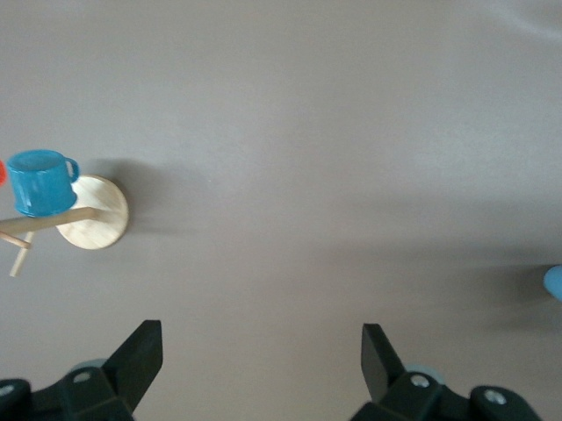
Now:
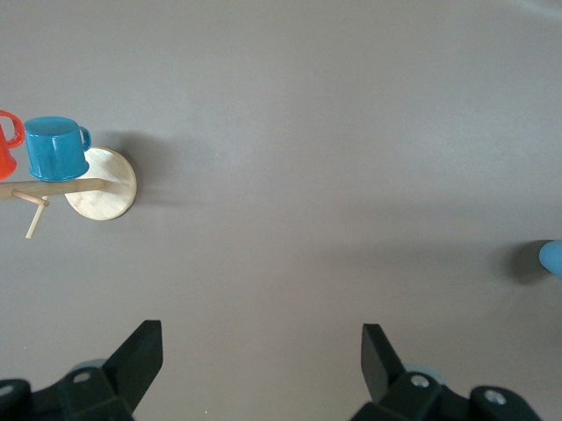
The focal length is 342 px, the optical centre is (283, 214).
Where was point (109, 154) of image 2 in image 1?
[100, 182]
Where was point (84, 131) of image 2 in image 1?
[72, 162]
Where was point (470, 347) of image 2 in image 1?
[474, 374]
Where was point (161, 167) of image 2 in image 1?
[153, 195]
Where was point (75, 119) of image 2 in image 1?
[63, 151]
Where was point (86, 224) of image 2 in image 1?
[77, 254]
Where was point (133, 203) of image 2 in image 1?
[124, 231]
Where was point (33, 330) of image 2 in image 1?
[24, 362]
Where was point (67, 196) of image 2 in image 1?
[57, 226]
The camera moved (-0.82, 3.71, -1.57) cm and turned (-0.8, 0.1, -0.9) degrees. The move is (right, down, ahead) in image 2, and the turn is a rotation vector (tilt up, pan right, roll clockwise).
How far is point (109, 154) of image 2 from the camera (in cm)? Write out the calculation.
In image 1: (100, 182)
Lens distortion: small
With the camera's turn undone = (100, 182) rotated by (0.8, -0.1, 0.9) degrees = (100, 174)
Disparity in y = 174 - 154 = 20 px
Pixels from centre = 174 - 214 = -40 px
Depth = (focal length * move down - pixels from centre * move ahead) / disparity = (342 * 3.71 - (-40) * (-1.57)) / 20 = (1268.82 - 62.8) / 20 = 1206.02 / 20 = 60.3 cm
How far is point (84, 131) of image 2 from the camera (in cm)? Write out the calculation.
In image 1: (72, 162)
Lens distortion: small
With the camera's turn undone = (72, 162) rotated by (0.8, -0.1, 0.9) degrees = (72, 154)
Disparity in y = 154 - 131 = 23 px
Pixels from centre = 154 - 214 = -60 px
Depth = (focal length * move down - pixels from centre * move ahead) / disparity = (342 * 3.71 - (-60) * (-1.57)) / 23 = (1268.82 - 94.2) / 23 = 1174.62 / 23 = 51.1 cm
